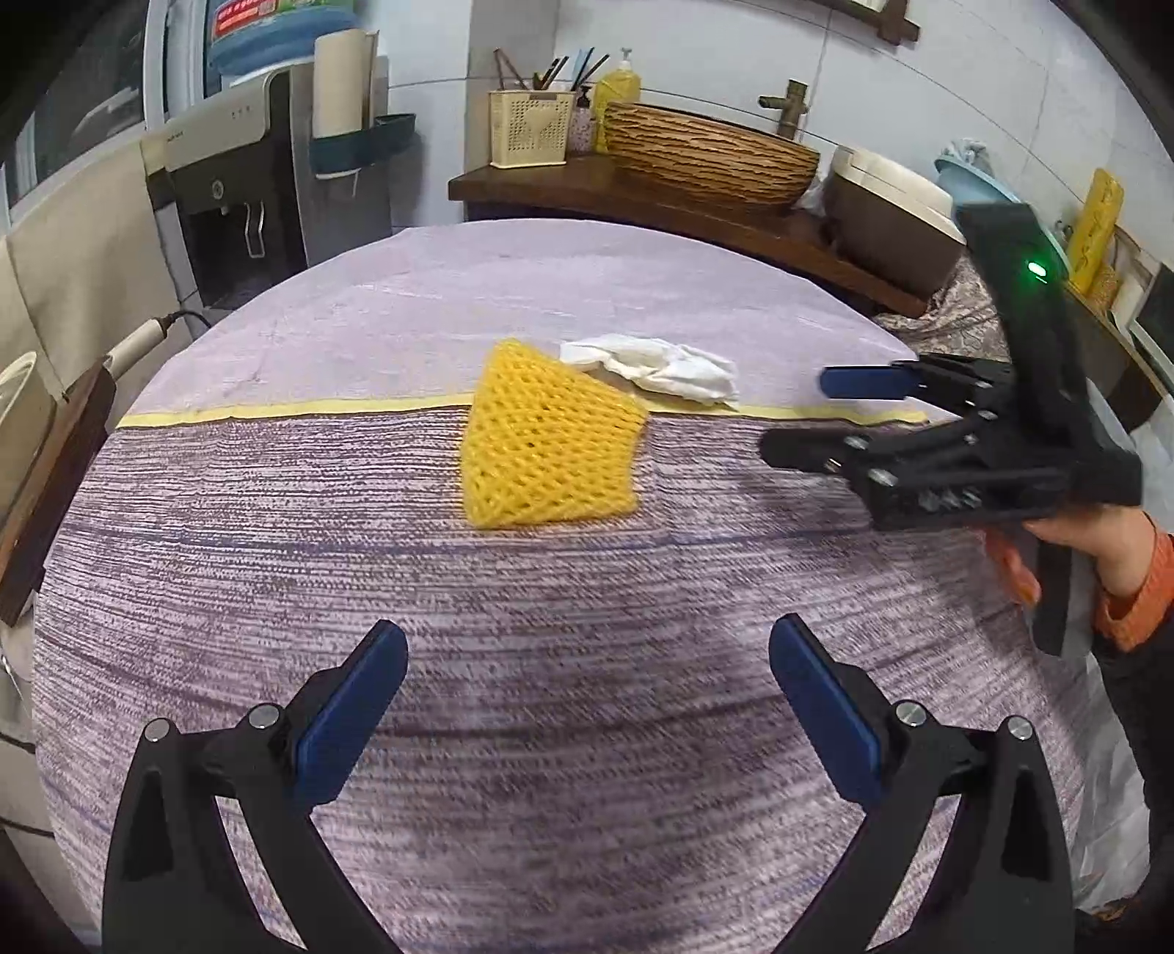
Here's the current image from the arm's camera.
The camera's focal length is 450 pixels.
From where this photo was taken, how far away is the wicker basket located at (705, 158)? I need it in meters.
Approximately 0.495 meters.
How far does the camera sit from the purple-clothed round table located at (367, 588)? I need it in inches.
Approximately 6.4 inches.
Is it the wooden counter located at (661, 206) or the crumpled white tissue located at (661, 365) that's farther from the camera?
The wooden counter.
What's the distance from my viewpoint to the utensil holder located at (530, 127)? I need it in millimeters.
Approximately 579 millimeters.
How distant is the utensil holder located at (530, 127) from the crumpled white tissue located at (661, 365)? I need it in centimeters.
Approximately 67.0 centimeters.
